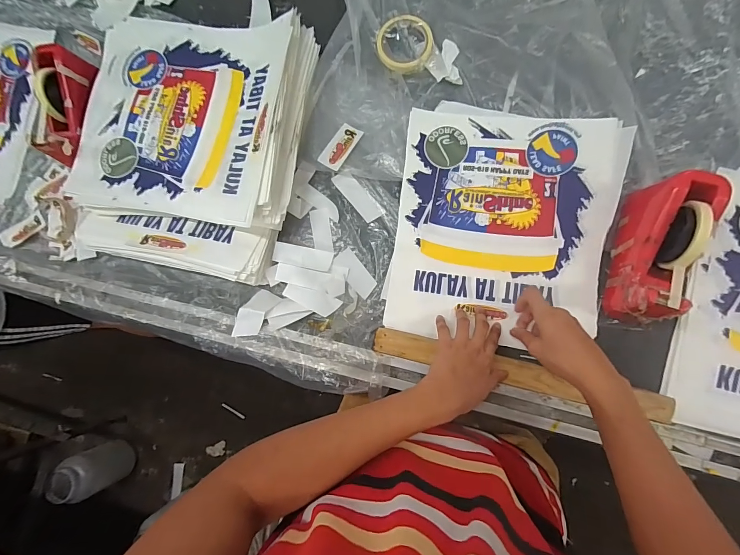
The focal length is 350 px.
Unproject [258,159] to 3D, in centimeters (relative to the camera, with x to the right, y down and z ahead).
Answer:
(-17.3, -18.2, 54.4)

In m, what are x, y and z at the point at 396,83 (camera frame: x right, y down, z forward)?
(0.046, -0.341, 0.617)

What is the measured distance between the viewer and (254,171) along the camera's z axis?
0.547 meters

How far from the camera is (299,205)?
61.5cm

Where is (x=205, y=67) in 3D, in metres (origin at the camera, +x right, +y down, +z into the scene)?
(-0.288, -0.369, 0.618)

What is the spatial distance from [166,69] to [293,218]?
34.9 centimetres

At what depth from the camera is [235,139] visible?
1.910 ft

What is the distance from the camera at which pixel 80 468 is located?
4.136 feet

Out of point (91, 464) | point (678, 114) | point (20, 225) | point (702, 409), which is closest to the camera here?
point (702, 409)

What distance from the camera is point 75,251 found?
2.184 ft

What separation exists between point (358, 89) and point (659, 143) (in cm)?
50.5

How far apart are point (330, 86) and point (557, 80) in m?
0.381

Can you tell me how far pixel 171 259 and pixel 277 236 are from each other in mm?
179

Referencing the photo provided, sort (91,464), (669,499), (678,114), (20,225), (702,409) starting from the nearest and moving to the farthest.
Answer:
(669,499) < (702,409) < (678,114) < (20,225) < (91,464)

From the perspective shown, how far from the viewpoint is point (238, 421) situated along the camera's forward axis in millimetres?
1428

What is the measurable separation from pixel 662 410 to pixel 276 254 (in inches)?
24.84

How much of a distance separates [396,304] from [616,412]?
12.50 inches

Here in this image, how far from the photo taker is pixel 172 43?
0.622 meters

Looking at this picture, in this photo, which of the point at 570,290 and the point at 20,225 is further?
the point at 20,225

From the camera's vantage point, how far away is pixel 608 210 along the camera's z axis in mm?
542

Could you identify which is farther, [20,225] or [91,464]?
[91,464]

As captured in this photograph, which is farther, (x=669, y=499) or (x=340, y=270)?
(x=340, y=270)

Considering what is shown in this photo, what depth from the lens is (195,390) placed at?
1488 mm
